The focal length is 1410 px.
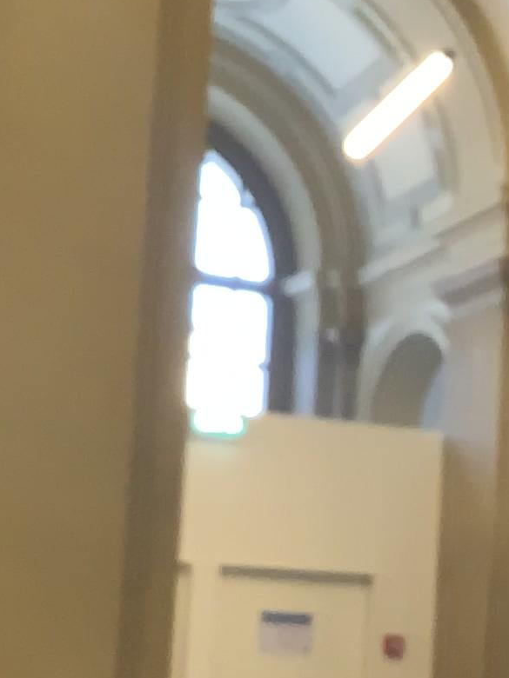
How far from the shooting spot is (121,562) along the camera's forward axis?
13.2 ft

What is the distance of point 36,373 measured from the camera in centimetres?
399

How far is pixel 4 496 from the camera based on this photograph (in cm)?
389

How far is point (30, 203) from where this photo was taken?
404 centimetres
